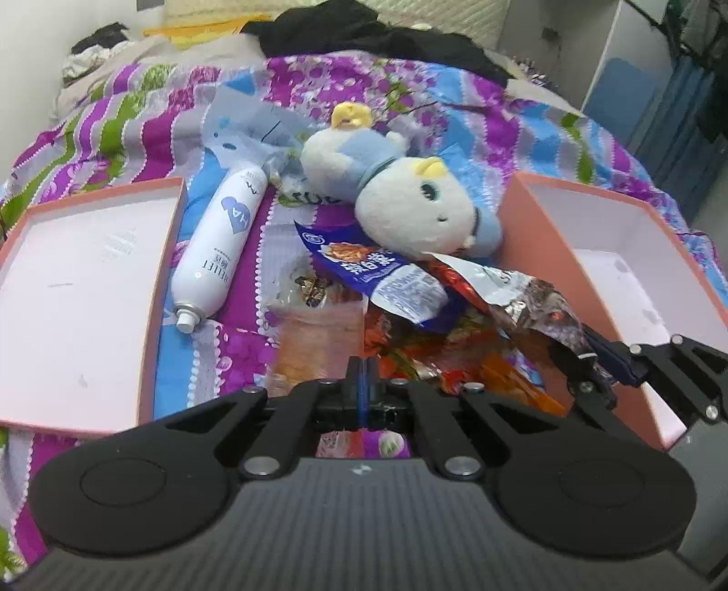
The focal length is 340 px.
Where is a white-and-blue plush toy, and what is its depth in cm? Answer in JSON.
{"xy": [413, 208], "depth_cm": 34.1}
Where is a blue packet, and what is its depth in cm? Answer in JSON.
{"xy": [398, 286], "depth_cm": 31.8}
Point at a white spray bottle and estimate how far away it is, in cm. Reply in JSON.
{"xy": [205, 269], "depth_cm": 29.9}
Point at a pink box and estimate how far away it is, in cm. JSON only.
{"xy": [620, 265], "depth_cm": 47.4}
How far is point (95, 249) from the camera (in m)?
0.346
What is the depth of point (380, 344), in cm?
29.9
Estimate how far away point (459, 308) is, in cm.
34.2
